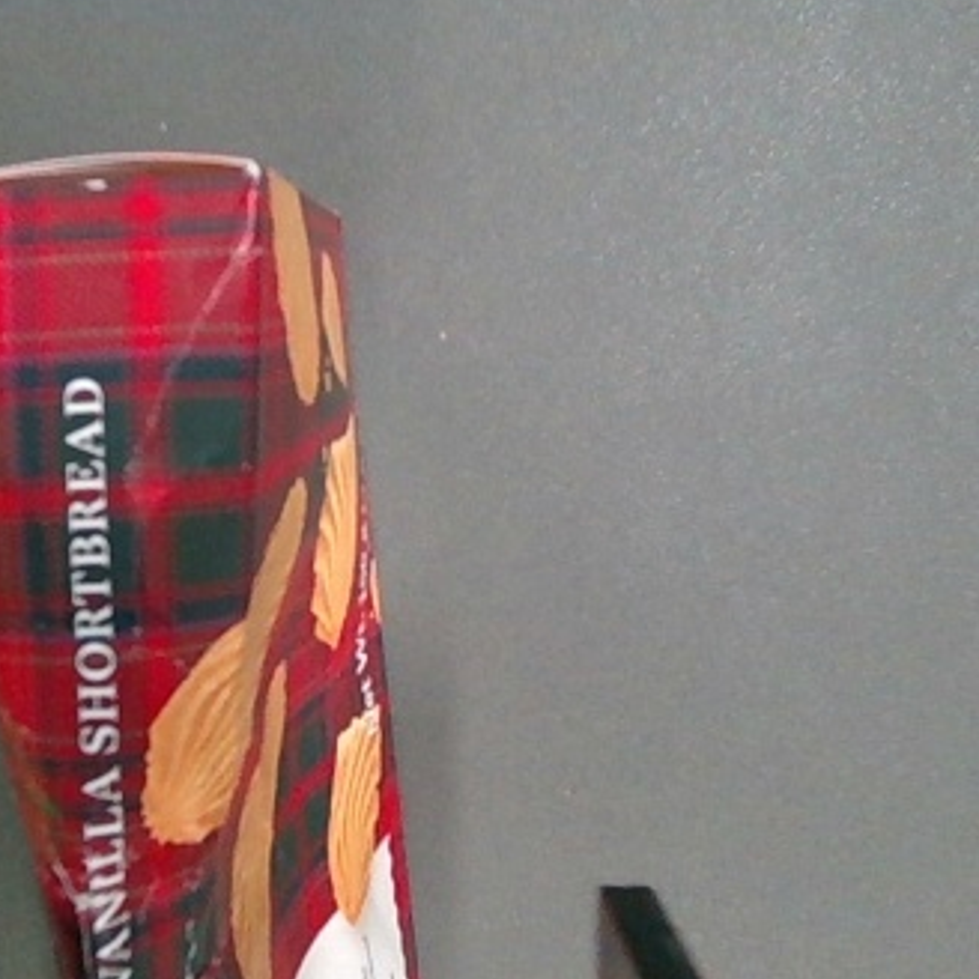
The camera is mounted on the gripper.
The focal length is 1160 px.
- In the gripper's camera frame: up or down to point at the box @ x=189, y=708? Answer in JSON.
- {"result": "up"}
